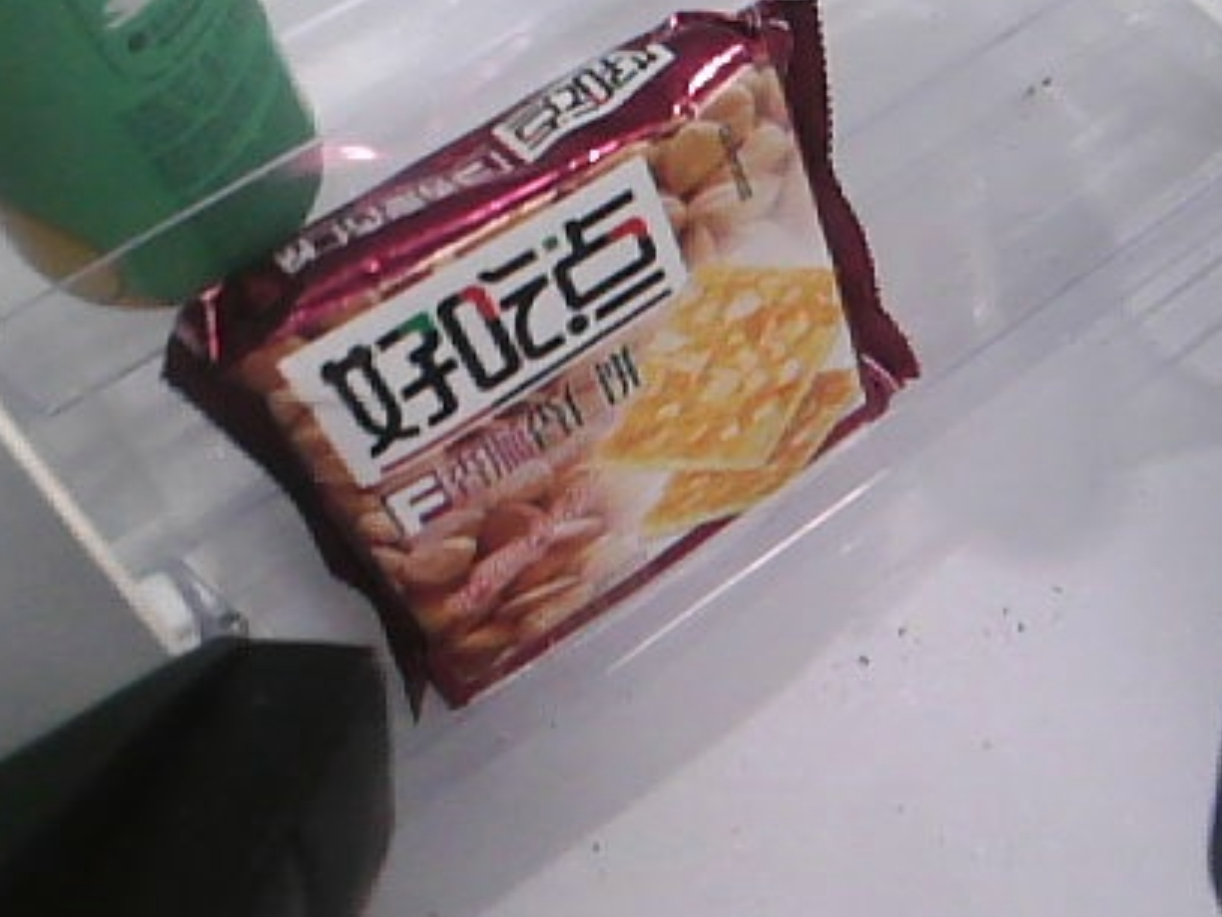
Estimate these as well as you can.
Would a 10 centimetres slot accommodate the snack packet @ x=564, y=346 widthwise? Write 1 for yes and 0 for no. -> 0
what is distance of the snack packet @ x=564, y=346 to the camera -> The snack packet @ x=564, y=346 sits about 29.9 centimetres away.
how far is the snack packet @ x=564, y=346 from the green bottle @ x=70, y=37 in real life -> Best guess: 10.2 centimetres.
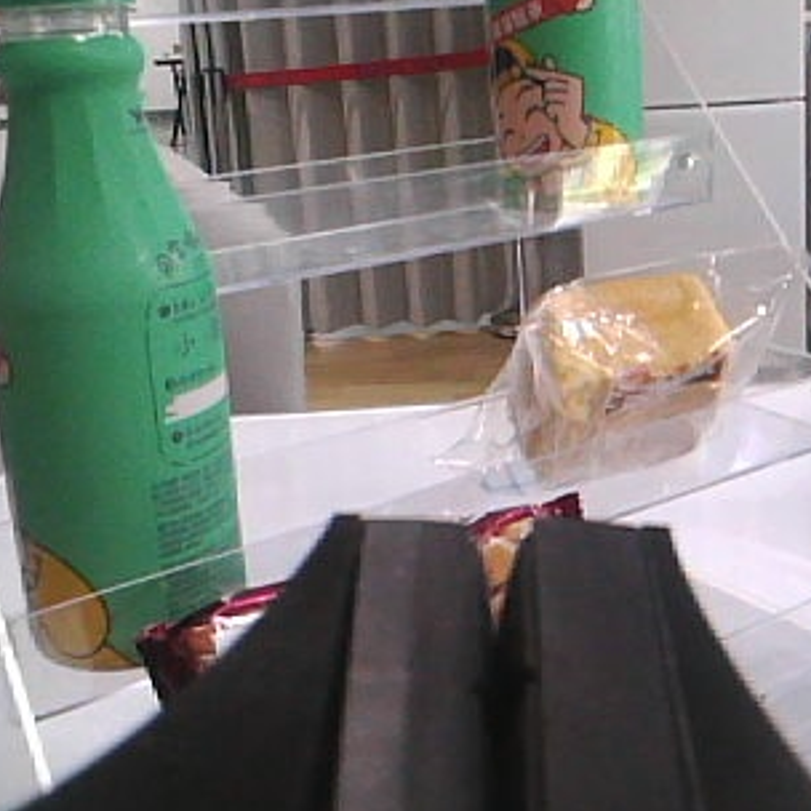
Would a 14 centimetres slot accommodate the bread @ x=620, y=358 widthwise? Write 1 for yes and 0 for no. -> 1
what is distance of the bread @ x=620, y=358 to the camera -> The bread @ x=620, y=358 sits about 46.4 centimetres away.
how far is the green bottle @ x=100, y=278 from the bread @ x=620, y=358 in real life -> Best guess: 18.7 centimetres.
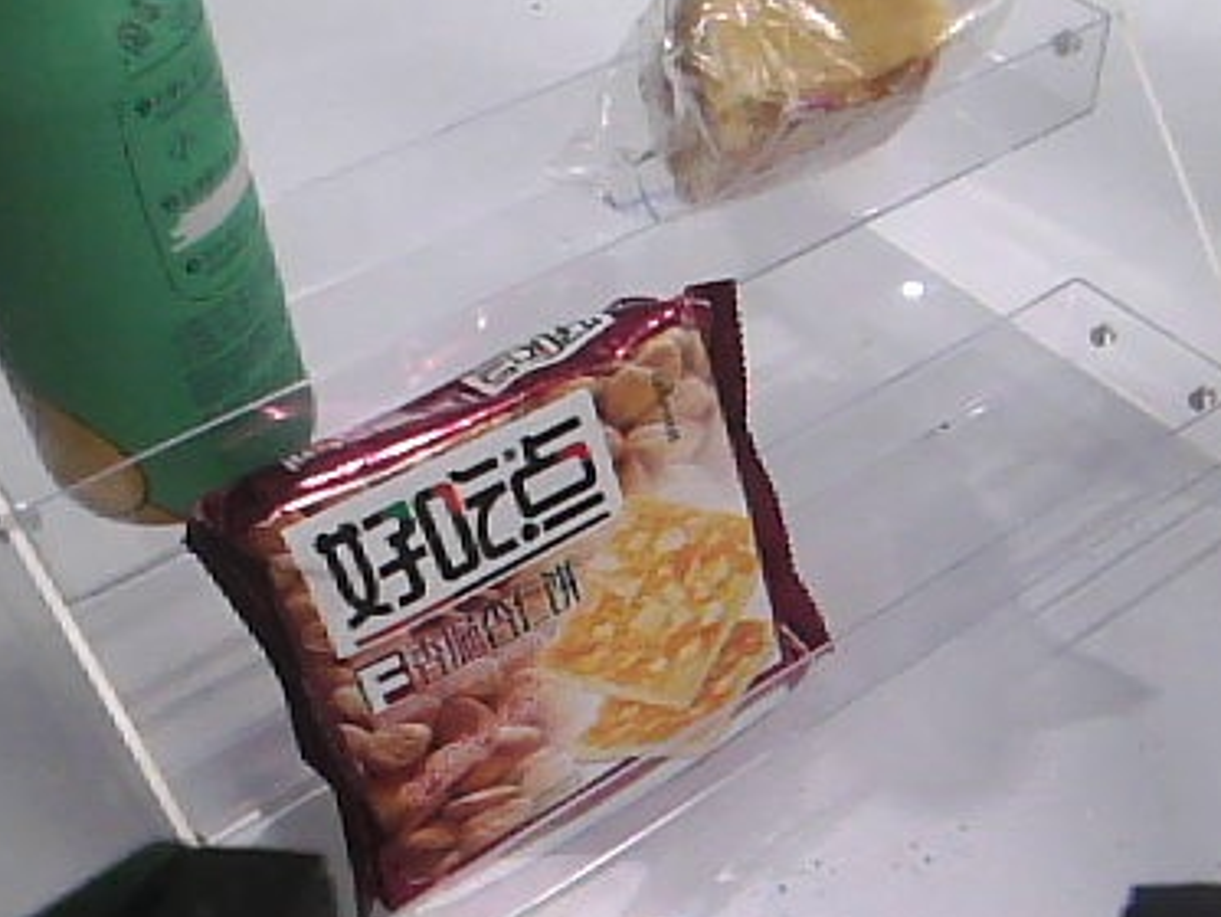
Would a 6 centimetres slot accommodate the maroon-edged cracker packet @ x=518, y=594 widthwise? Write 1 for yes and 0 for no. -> 0
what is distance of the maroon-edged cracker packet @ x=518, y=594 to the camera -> The maroon-edged cracker packet @ x=518, y=594 sits about 38.3 centimetres away.
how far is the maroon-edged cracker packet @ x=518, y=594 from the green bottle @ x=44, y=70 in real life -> Best guess: 14.8 centimetres.
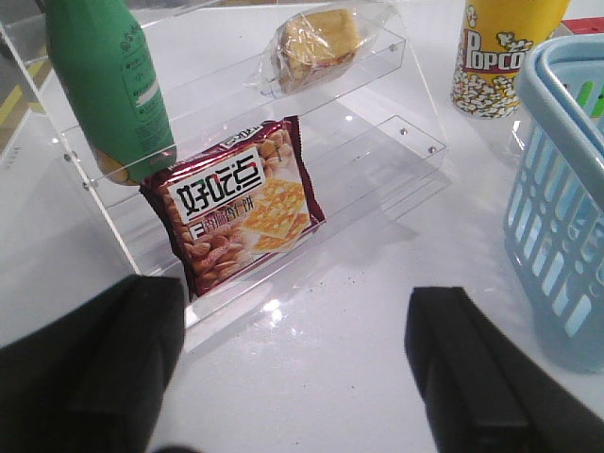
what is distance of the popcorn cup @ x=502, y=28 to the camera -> The popcorn cup @ x=502, y=28 sits about 50.0 centimetres away.
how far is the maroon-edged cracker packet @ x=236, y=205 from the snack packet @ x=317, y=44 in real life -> Best guess: 16.3 centimetres.
